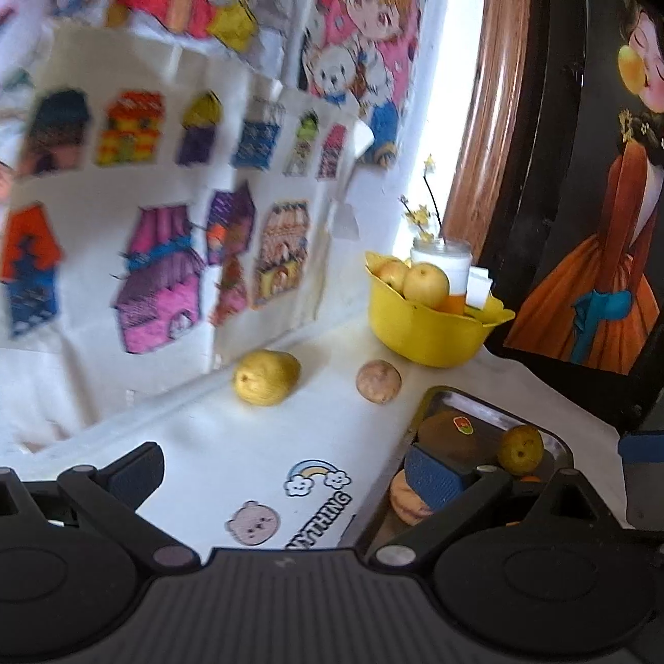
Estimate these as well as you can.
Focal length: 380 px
Prompt: Between the yellow pear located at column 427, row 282 and the yellow fruit located at column 265, row 377, which has the smaller pixel column number, counting from the image's left edge: the yellow pear or the yellow fruit located at column 265, row 377?
Response: The yellow fruit

Prompt: Held up as a printed transparency and seen from its reverse side, which side of the yellow pear would the yellow fruit located at column 265, row 377 be on, left or right?
Response: Right

